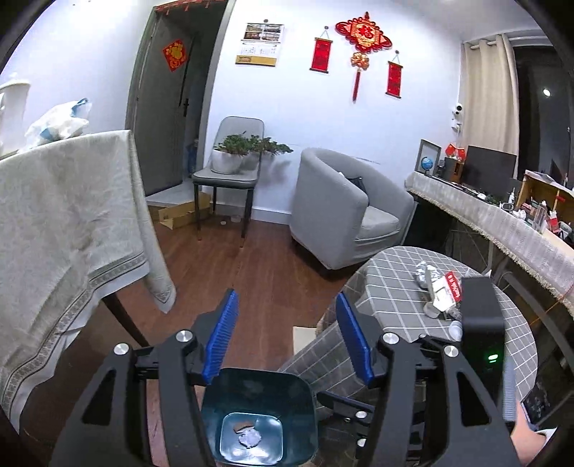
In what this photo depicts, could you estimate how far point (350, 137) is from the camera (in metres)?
1.548

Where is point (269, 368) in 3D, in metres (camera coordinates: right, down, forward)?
(-0.056, 0.465, 0.690)

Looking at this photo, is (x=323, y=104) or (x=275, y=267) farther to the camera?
(x=323, y=104)

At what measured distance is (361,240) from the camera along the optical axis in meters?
1.110

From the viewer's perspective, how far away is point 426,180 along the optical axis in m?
1.422

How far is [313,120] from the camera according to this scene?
1.499 m

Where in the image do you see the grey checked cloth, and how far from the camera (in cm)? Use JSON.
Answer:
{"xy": [387, 287], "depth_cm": 35.0}

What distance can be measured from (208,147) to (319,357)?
169.3cm

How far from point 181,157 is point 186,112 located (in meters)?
0.575

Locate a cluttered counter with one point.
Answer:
(502,216)

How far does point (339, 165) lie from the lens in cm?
150.0

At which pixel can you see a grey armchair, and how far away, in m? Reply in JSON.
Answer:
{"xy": [344, 212], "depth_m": 1.024}

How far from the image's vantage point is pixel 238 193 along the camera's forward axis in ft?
5.751

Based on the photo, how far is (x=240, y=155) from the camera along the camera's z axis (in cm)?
128.3

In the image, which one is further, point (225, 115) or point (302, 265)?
point (225, 115)

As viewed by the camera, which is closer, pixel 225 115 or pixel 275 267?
pixel 275 267

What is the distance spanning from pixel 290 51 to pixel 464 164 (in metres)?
1.748

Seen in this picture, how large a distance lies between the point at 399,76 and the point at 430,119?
1.511 feet

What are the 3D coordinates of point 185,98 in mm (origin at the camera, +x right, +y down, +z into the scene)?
(-1173, -1639, 2027)

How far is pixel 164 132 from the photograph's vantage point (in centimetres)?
196.2
